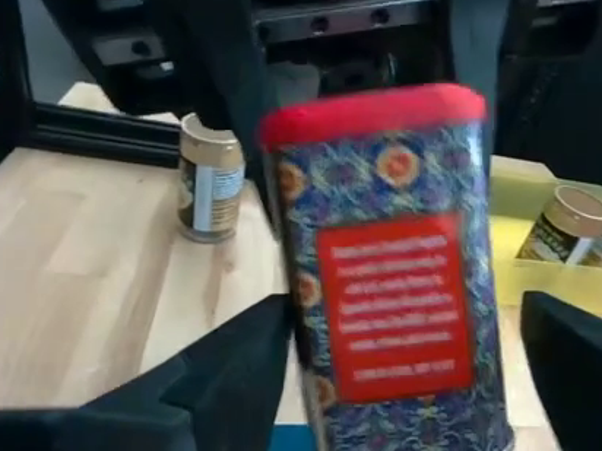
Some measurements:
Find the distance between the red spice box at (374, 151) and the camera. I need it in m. The camera is 0.093 m from the red spice box at (374, 151).
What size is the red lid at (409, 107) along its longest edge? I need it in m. It's about 0.046 m long.
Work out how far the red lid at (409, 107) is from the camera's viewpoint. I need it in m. Approximately 0.093 m.
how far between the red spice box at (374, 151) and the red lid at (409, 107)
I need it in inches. It's about 0.4 in.
